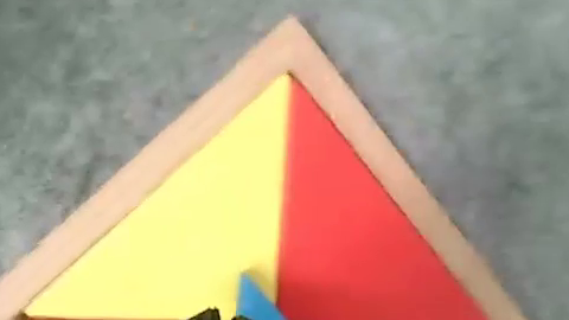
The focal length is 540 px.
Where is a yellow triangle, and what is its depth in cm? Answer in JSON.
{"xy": [172, 261], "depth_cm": 15.1}
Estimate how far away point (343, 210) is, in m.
0.16
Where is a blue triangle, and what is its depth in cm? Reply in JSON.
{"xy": [253, 304], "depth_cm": 15.1}
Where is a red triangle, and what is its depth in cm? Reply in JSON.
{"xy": [358, 267], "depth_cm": 16.0}
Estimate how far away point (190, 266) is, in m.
0.15
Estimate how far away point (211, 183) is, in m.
0.15
